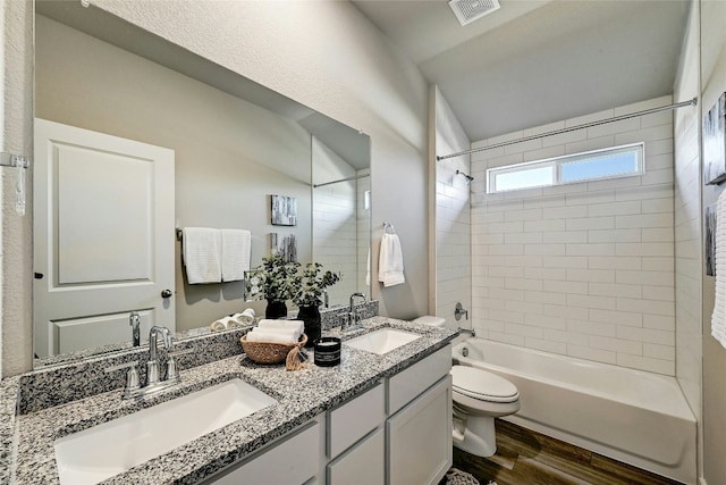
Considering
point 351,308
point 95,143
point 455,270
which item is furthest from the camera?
point 455,270

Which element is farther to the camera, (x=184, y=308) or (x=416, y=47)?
(x=416, y=47)

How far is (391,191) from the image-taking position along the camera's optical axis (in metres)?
2.28

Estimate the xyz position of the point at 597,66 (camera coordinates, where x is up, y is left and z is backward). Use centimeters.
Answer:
(129, -172, -227)

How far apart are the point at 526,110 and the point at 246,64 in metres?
2.45

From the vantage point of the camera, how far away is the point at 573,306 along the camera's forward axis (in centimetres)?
276

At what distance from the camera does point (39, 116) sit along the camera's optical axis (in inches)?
35.2

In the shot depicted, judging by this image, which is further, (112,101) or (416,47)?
(416,47)

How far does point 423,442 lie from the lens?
4.84 ft

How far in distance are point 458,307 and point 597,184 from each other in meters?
1.59

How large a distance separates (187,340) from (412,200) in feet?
6.08

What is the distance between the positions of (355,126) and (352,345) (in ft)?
4.39

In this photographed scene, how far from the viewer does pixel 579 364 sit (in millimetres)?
2631

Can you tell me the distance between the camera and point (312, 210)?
172 cm

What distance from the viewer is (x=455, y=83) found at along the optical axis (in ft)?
8.77

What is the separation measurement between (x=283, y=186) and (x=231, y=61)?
57 centimetres

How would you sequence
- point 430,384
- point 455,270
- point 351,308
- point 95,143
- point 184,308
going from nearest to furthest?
point 95,143, point 184,308, point 430,384, point 351,308, point 455,270

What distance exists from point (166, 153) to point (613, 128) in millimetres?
3220

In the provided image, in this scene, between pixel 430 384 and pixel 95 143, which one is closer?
pixel 95 143

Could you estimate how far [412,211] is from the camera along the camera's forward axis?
249 cm

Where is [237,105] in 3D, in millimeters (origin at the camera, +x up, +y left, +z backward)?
(619, 565, -1394)

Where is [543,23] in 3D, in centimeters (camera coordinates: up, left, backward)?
(146, -121, -206)

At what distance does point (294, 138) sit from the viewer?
164 cm
